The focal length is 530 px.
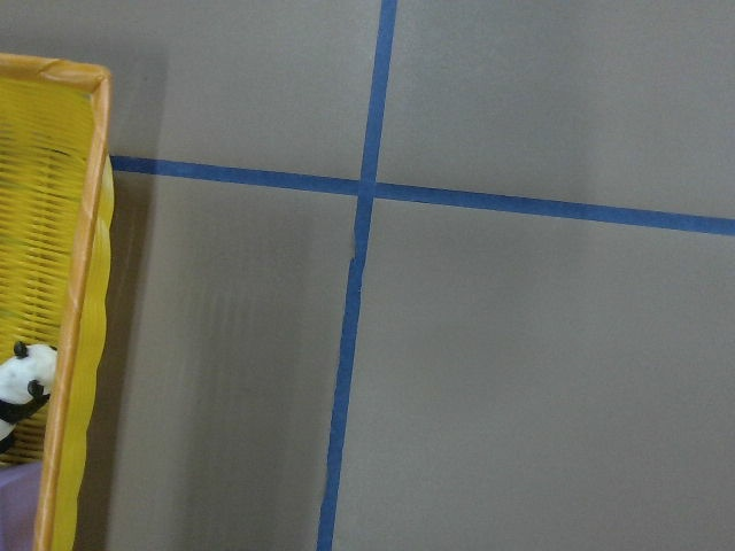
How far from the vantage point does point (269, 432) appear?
347 millimetres

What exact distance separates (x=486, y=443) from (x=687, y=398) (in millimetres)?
129

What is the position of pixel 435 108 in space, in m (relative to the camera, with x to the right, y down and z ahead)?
(0.043, -0.107, 0.343)

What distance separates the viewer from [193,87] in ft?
1.151

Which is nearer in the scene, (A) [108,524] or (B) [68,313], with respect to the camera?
(B) [68,313]

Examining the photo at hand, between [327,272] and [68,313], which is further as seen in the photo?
[327,272]

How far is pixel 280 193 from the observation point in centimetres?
34.7

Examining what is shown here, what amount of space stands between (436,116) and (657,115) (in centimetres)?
13.9

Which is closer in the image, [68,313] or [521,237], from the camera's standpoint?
[68,313]

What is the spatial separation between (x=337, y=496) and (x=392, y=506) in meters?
0.036

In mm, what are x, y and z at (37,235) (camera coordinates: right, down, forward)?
(-216, -25, 345)

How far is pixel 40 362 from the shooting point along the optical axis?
0.988 ft

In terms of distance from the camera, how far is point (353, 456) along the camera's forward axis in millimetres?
344

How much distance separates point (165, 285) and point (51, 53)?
0.176 metres

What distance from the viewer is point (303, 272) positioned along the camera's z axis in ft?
1.136

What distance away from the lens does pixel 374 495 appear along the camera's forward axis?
343mm

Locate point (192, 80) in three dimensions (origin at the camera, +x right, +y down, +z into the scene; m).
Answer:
(-0.117, -0.128, 0.351)

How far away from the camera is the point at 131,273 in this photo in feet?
1.150

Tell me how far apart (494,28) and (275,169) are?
168 millimetres

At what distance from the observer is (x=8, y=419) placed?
30.4 centimetres

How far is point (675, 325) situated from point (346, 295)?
209 mm
